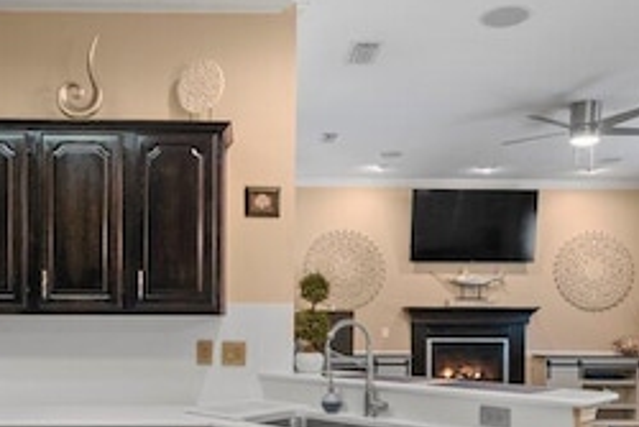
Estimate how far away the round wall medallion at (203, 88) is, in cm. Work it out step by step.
Opposite edges: (200, 59), (200, 118)
Actual size ~ 31.4 cm
Apparent size = 118 - 59 = 59 px
Focal length ~ 670 px
Distance = focal length * actual size / apparent size = 670 * 31.4 / 59 = 356.6 cm
